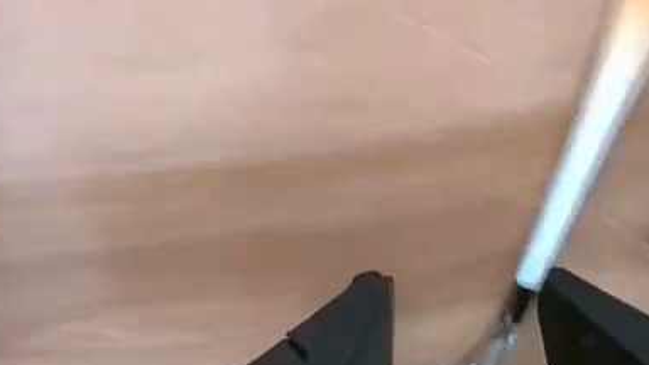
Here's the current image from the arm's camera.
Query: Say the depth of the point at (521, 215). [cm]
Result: 9.7 centimetres.
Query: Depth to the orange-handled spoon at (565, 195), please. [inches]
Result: 3.8 inches.
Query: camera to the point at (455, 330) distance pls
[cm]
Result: 10.4 centimetres.
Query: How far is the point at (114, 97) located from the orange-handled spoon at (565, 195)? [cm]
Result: 7.9 centimetres.
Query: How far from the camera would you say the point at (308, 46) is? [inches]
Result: 3.6 inches.
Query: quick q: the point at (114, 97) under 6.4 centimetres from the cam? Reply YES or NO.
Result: NO.
